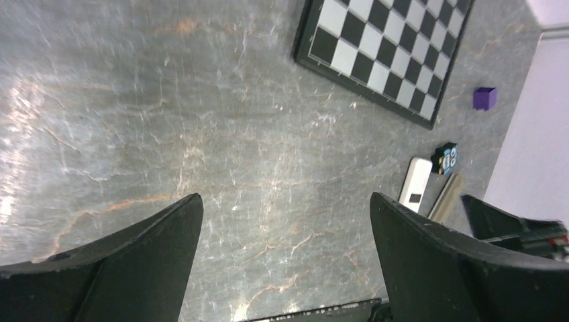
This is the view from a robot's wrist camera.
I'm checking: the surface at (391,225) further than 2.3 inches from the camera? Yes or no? Yes.
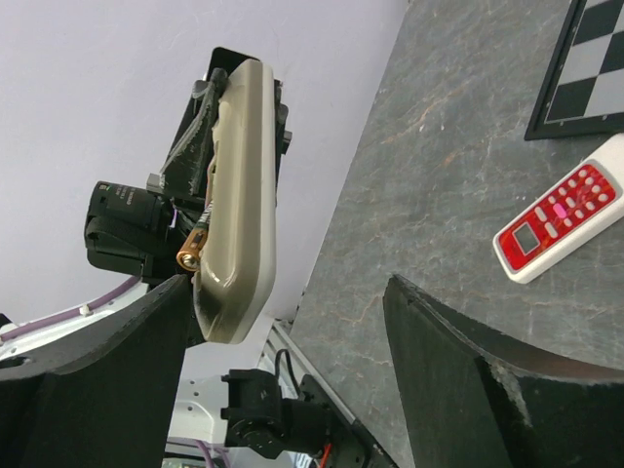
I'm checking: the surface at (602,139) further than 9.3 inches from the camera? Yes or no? Yes.
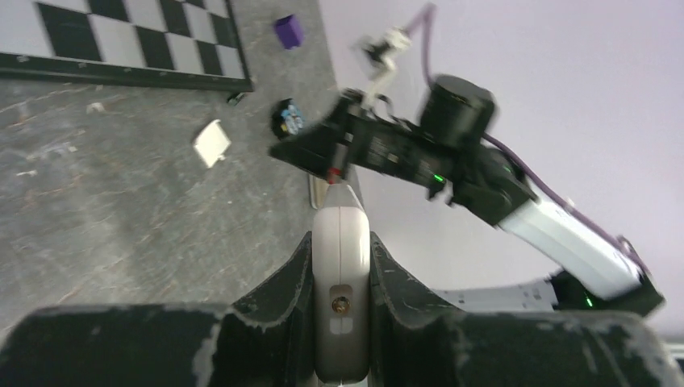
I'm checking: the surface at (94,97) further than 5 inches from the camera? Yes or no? Yes.
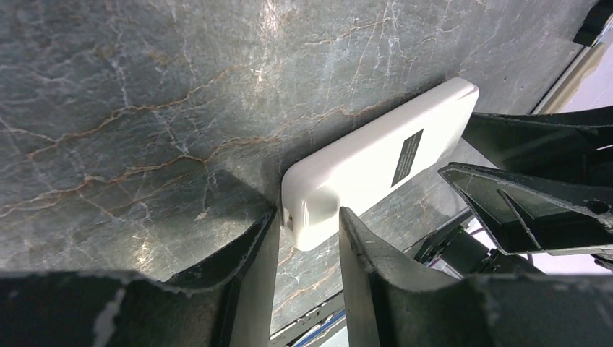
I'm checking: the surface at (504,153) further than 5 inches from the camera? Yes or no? Yes.
